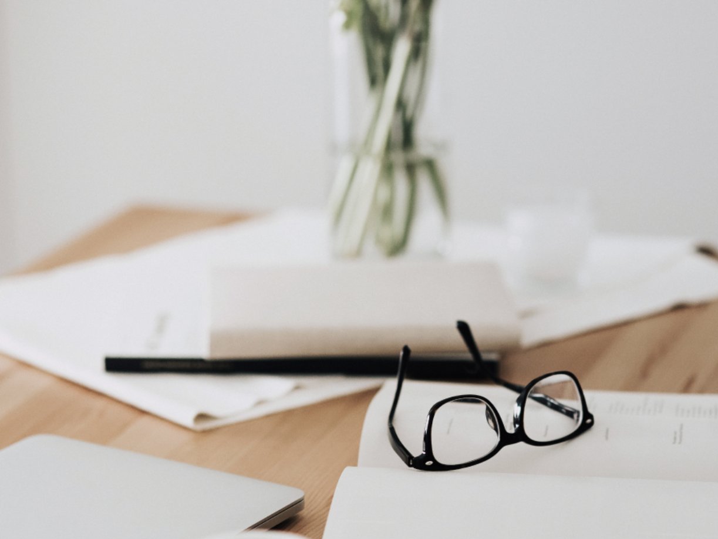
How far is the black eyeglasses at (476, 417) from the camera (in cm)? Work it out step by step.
Edges: (387, 415), (593, 417)
Actual size across the view ≈ 13.8 cm
Size in pixels = √((593 - 387)² + (417 - 415)²) = 206 px
Focal length ≈ 2130 px
Distance = focal length × actual size / size in pixels = 2130 × 13.8 / 206 = 142.7 cm
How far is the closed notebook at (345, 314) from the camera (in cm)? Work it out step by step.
Edges: (208, 312), (515, 306)
Actual size across the view ≈ 23.5 cm
Size in pixels = √((515 - 208)² + (312 - 306)²) = 307 px
Distance = focal length × actual size / size in pixels = 2130 × 23.5 / 307 = 163.0 cm
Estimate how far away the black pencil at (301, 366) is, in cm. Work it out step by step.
Edges: (104, 366), (499, 366)
Actual size across the view ≈ 29.8 cm
Size in pixels = 499 - 104 = 395 px
Distance = focal length × actual size / size in pixels = 2130 × 29.8 / 395 = 160.7 cm
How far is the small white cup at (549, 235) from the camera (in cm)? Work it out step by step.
Edges: (560, 193), (560, 290)
Actual size across the view ≈ 8.5 cm
Size in pixels = 290 - 193 = 97 px
Distance = focal length × actual size / size in pixels = 2130 × 8.5 / 97 = 186.6 cm
